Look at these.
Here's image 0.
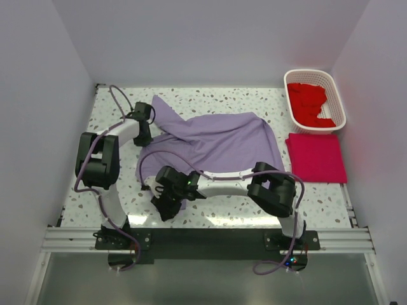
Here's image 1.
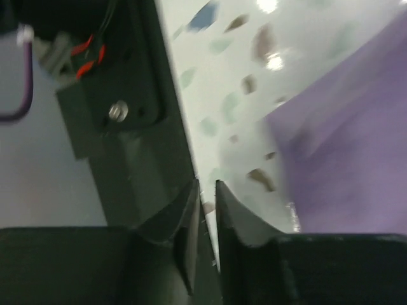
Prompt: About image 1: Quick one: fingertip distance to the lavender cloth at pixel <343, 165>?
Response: 0.078 m

